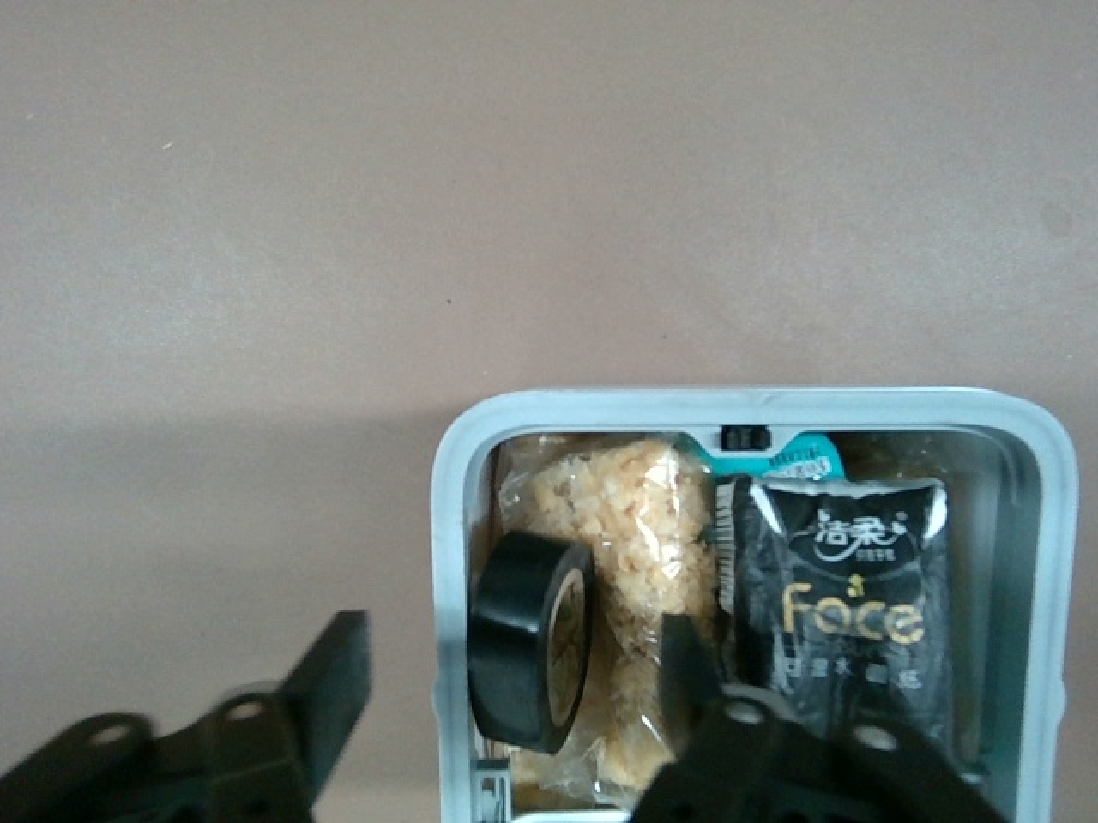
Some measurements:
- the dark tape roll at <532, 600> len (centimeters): 5
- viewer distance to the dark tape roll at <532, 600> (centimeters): 16
